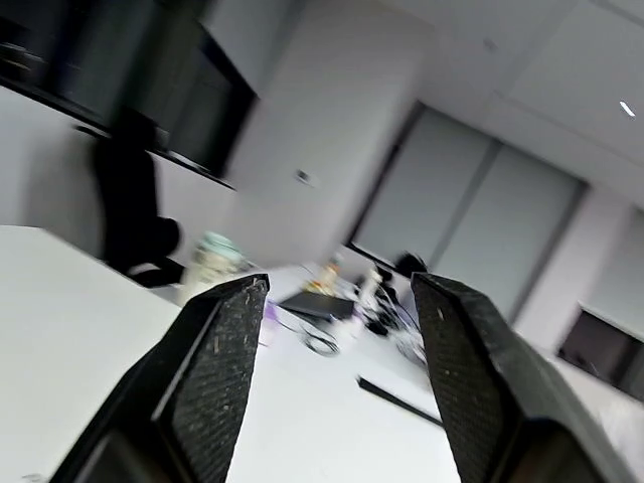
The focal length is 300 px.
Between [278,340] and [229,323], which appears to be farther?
[278,340]

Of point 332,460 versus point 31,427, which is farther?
point 332,460

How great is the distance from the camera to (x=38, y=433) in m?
0.259

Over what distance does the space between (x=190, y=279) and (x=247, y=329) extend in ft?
1.877

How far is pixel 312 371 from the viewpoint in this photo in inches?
24.66

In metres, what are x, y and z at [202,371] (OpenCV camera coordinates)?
(-0.026, 0.022, 0.060)

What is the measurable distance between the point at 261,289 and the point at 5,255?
60.7 cm

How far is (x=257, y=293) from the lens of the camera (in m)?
0.091

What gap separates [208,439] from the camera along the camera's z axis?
6.3cm

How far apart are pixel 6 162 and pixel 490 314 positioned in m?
1.474

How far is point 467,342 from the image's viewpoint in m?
0.063

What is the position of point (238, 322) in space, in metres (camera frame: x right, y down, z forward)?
(-0.024, 0.016, 0.079)

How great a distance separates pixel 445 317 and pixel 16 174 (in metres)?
1.492

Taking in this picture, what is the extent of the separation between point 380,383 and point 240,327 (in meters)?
0.744

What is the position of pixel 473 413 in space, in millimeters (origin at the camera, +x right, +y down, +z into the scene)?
(28, 30, 62)

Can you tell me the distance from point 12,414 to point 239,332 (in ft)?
1.094

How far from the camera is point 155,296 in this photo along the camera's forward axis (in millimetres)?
584

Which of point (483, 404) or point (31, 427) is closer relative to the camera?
point (483, 404)

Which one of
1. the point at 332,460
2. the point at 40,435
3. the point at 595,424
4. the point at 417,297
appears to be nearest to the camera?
the point at 595,424

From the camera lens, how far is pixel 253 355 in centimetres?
9.0

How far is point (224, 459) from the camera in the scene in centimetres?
7.1

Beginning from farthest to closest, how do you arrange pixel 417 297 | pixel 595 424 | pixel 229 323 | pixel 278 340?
pixel 278 340, pixel 417 297, pixel 229 323, pixel 595 424

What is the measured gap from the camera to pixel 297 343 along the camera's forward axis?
0.716 metres
